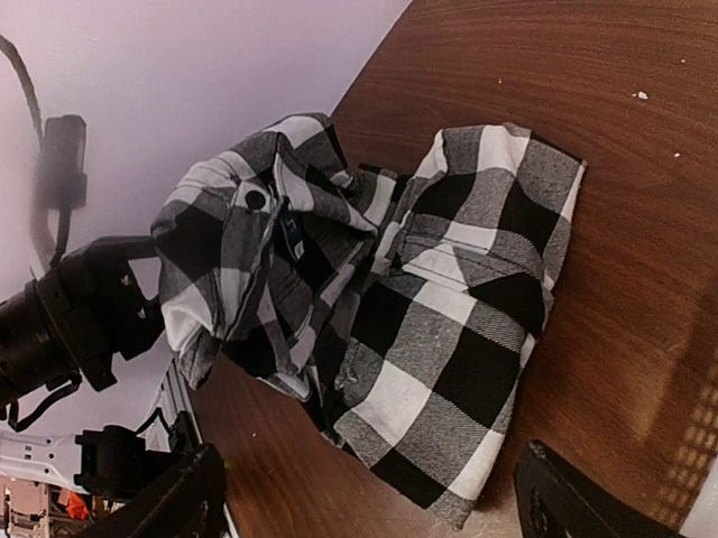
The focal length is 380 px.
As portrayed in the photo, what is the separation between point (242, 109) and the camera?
1.479ft

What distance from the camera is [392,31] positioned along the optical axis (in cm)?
44.8

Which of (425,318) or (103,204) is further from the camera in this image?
(103,204)

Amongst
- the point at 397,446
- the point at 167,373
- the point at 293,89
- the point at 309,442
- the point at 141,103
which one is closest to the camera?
the point at 397,446

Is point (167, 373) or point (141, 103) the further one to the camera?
point (167, 373)

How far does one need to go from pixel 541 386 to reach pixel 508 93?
0.23 m

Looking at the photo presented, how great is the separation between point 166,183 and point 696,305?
1.741ft

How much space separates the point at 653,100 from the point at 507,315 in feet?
0.61

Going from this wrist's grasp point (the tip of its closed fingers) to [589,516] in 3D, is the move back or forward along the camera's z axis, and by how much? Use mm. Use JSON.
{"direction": "back", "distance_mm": 37}

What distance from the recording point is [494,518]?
18.0 centimetres

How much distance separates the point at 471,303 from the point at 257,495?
11.69 inches

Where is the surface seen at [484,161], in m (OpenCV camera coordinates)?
(0.076, -0.067, 0.229)

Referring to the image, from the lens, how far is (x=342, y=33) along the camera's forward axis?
0.48m

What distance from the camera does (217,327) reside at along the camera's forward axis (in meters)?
0.17

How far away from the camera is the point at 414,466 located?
18.5 cm

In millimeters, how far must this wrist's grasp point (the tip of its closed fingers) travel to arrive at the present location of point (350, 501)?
202

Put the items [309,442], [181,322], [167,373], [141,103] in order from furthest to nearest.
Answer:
[167,373] → [141,103] → [309,442] → [181,322]

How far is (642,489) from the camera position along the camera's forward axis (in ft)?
0.44

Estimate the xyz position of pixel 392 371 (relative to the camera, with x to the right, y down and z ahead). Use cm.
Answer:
(1.6, 6.2, 21.9)

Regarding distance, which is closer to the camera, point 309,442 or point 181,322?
point 181,322

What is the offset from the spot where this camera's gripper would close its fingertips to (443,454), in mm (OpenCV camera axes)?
(40, 43, 87)

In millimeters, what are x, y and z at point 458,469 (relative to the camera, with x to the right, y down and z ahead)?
(48, 104, 173)

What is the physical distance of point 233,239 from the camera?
19.0 cm

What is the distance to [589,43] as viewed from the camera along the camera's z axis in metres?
0.23

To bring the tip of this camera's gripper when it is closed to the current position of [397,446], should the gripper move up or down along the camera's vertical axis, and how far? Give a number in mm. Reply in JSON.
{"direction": "down", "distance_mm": 45}

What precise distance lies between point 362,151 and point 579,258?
0.842 ft

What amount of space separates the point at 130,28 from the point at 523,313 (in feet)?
1.63
